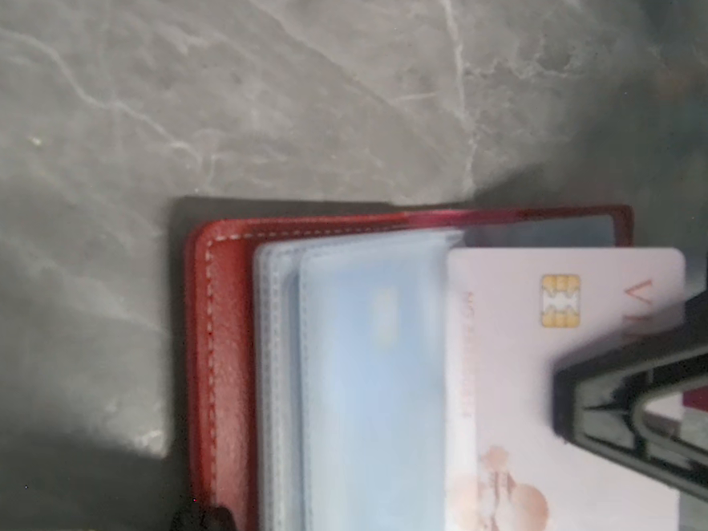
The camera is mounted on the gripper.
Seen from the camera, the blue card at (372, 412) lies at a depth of 0.118 metres.
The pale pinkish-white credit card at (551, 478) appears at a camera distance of 0.142 metres.
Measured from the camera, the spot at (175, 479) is 0.097 metres away.
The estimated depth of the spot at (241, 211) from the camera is 0.103 metres.
